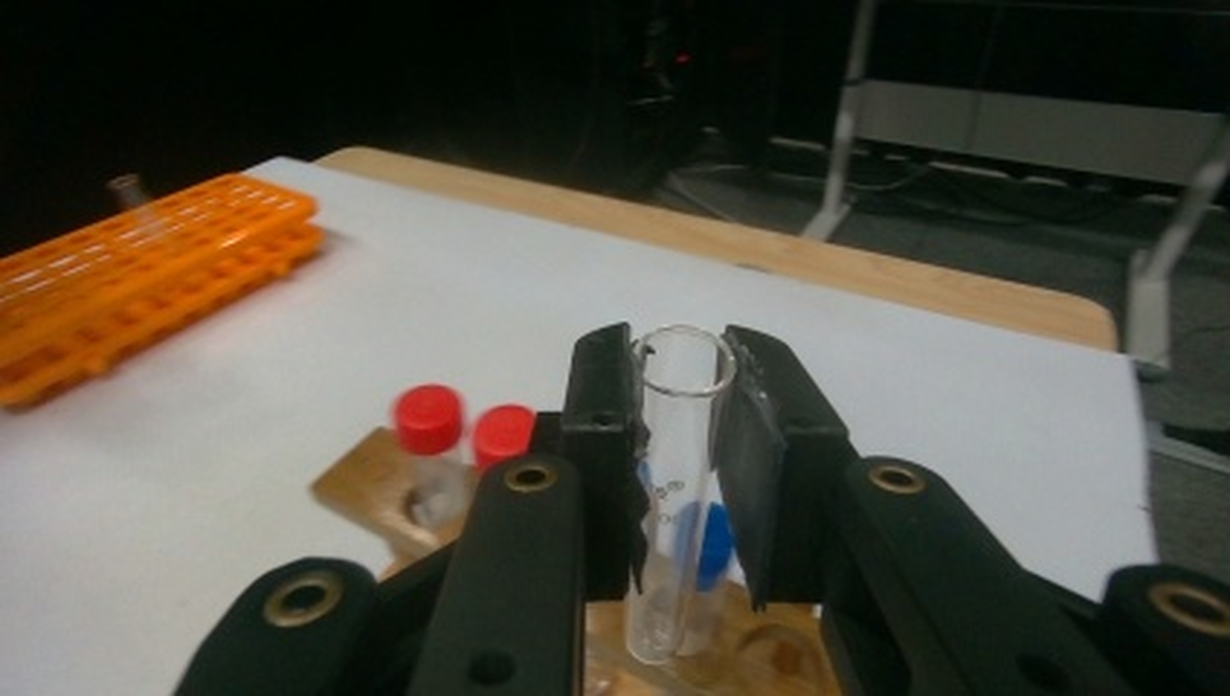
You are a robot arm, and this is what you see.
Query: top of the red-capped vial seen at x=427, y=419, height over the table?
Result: 5.2 inches.
